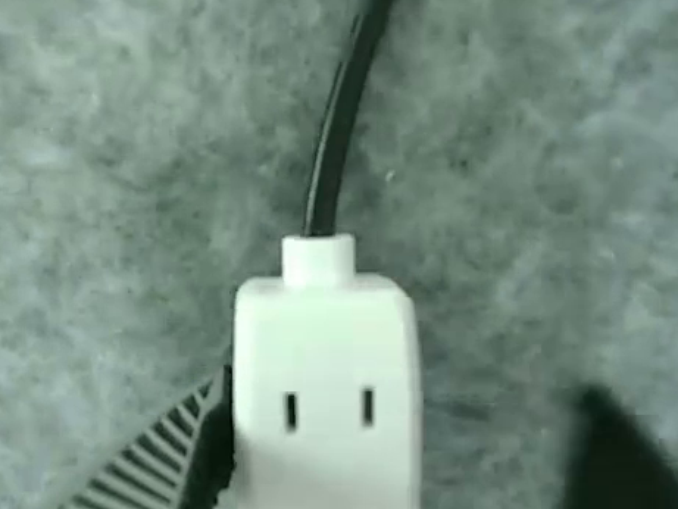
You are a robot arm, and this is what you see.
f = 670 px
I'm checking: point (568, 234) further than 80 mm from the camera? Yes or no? Yes.
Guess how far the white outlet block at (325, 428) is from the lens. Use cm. Roughly 10 cm.
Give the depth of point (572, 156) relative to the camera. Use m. Roughly 0.10 m.
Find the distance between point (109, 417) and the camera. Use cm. Roughly 12 cm.
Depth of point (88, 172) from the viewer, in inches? Roughly 4 in.
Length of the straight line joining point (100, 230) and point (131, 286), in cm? Roughly 1 cm.
